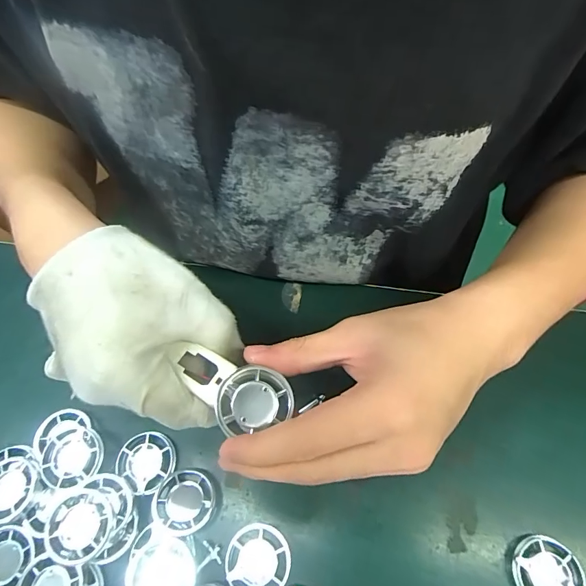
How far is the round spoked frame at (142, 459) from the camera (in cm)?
26.2
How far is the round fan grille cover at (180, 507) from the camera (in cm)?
25.1
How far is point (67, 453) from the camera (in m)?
0.255
